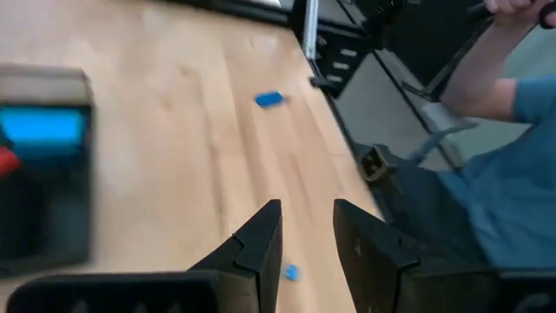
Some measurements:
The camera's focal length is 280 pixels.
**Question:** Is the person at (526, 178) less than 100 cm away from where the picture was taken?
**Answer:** yep

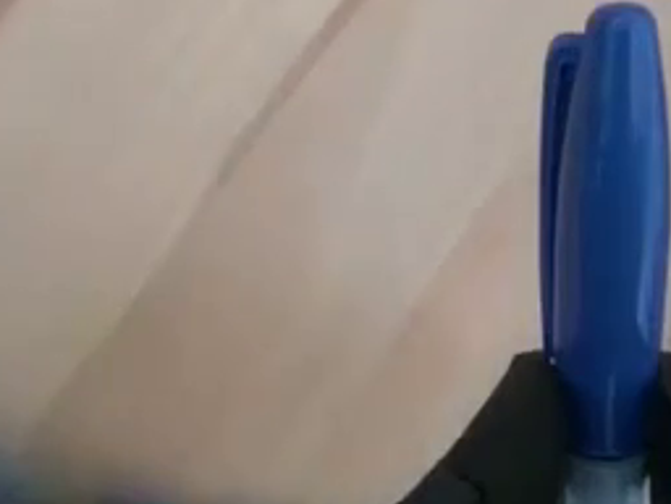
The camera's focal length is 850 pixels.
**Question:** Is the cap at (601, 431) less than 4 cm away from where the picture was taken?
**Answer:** nope

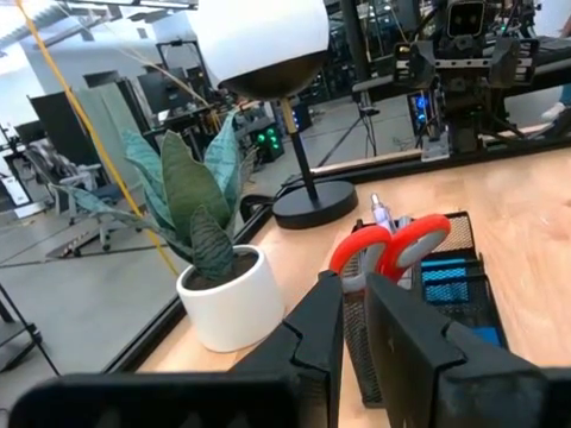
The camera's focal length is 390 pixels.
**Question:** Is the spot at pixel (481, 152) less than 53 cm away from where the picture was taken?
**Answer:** nope

